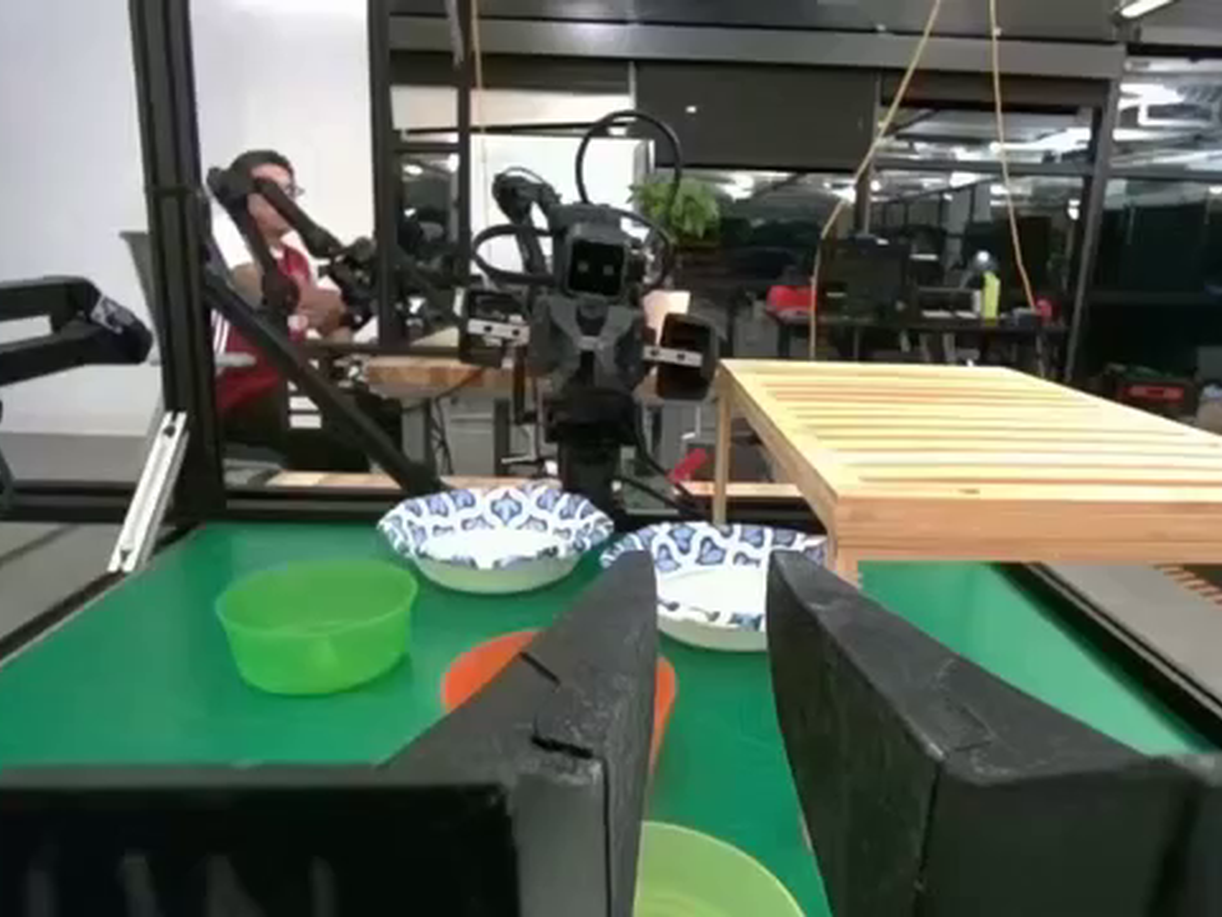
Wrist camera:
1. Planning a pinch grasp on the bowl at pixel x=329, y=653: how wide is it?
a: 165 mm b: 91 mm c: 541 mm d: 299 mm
b
